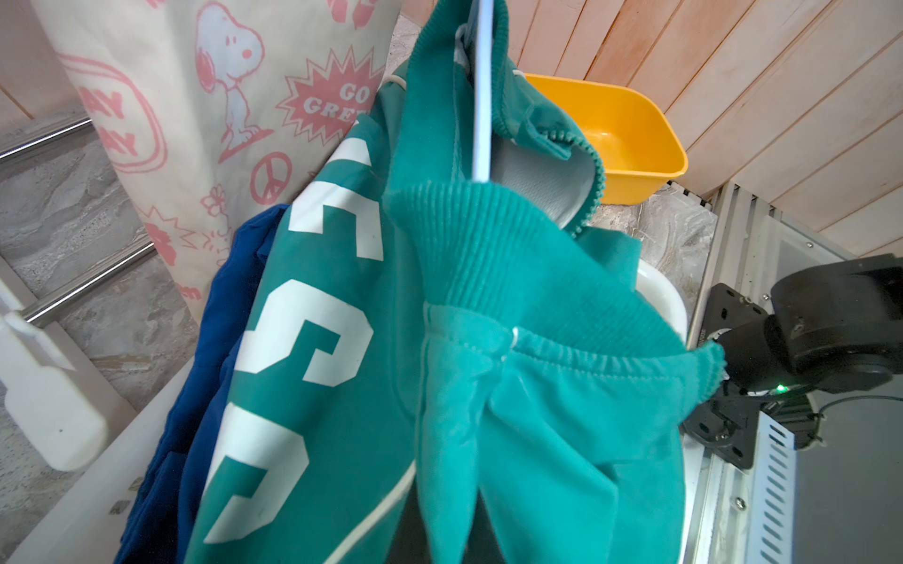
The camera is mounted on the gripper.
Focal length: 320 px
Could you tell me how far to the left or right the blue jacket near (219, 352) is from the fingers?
left: 114 millimeters
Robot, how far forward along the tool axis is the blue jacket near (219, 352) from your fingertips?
67 millimeters
